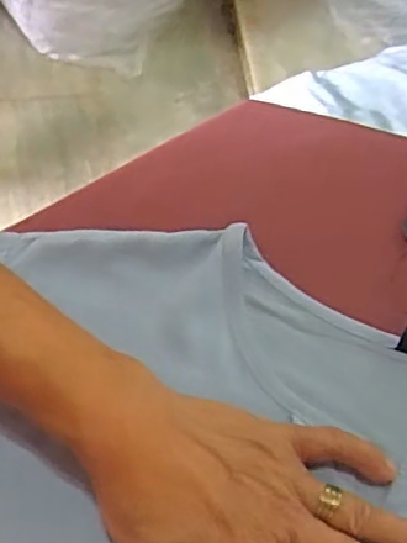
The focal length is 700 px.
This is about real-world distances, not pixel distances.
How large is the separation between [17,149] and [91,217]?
993 millimetres

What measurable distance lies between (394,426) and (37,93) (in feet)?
3.842

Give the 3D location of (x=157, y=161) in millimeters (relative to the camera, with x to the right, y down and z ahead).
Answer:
(-26, -61, 406)

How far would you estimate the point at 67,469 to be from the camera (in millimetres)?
330

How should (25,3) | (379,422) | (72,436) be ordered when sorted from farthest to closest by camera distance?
(25,3) → (379,422) → (72,436)

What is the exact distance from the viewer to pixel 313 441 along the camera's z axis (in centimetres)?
32.7

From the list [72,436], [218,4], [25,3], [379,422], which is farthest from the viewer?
[218,4]

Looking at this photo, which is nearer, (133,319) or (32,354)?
(32,354)

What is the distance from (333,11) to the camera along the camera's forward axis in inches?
58.10

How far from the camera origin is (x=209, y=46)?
146.0cm

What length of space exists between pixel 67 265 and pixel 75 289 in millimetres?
14

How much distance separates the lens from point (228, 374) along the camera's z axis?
35.9cm

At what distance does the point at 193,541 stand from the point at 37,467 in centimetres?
9.0

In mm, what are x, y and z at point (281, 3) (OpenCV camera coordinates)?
(156, -532, 1491)

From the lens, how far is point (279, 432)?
32.8 centimetres

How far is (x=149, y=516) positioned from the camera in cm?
28.8

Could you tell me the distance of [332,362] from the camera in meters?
0.364

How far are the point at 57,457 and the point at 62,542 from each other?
4.0 centimetres

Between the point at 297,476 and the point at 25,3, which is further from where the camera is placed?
the point at 25,3

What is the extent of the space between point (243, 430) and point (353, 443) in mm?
54

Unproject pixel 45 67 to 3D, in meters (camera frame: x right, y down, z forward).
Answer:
(-0.311, -0.392, 1.419)

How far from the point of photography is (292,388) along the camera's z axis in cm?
35.7

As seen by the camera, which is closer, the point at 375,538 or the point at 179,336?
the point at 375,538
